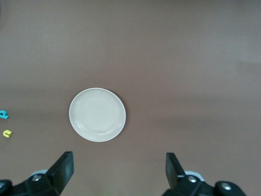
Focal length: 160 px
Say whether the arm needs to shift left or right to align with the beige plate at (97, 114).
left
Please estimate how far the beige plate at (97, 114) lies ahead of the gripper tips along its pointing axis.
0.407 m
